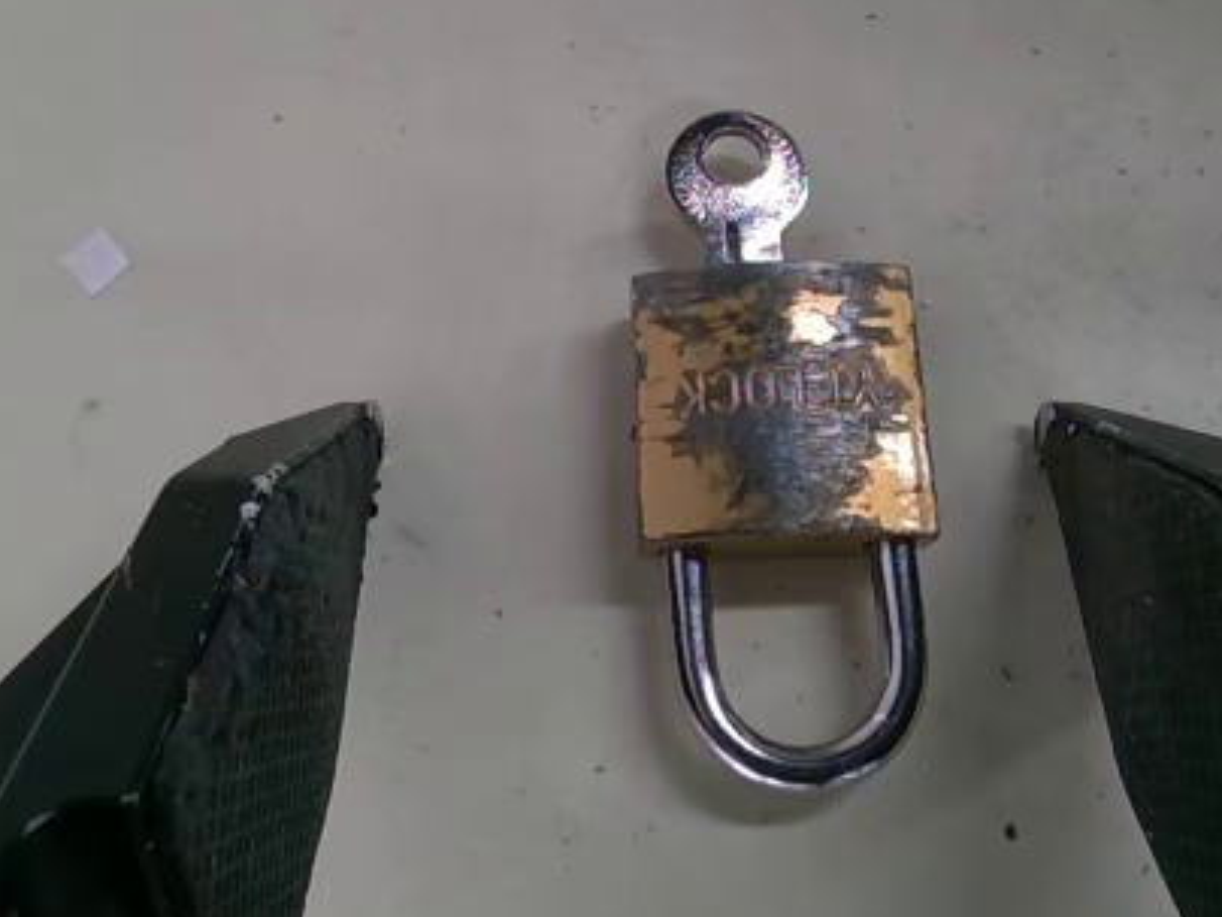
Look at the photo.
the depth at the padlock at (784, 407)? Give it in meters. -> 0.095
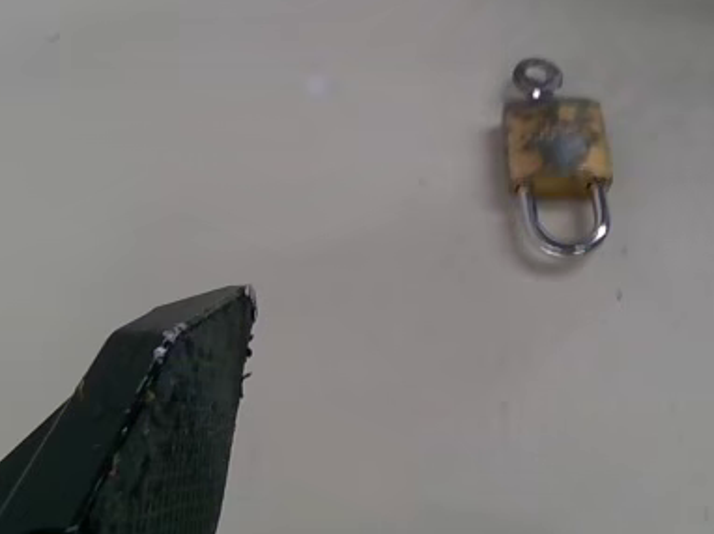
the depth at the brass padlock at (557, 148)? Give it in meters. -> 0.169
